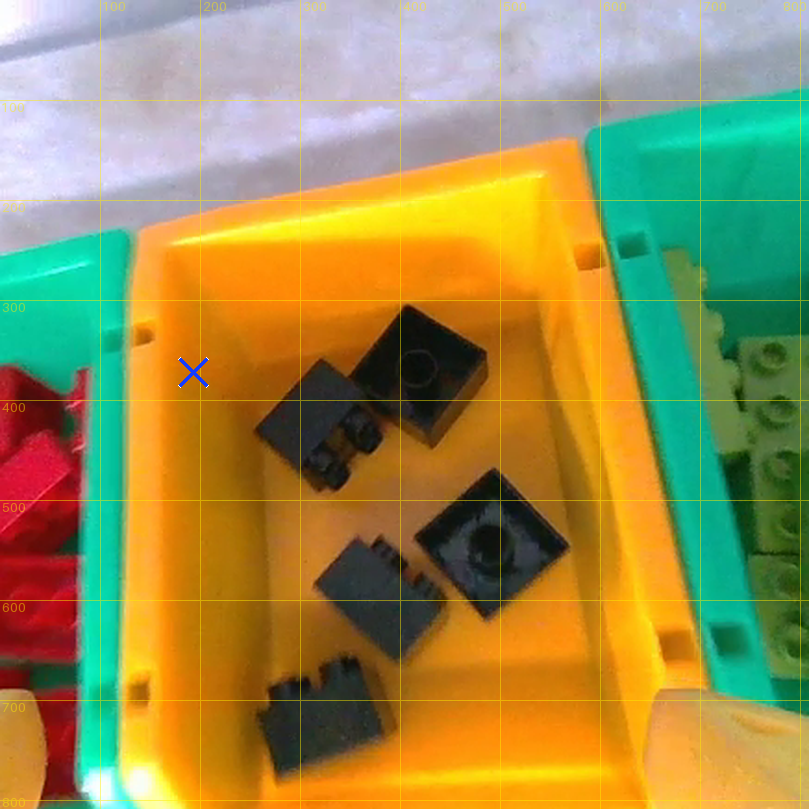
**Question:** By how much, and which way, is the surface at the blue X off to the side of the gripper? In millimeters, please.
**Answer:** Left: 41 mm

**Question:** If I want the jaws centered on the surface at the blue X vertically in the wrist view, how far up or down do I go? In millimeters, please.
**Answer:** Up: 4 mm

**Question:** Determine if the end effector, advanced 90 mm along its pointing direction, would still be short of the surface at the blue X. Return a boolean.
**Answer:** True

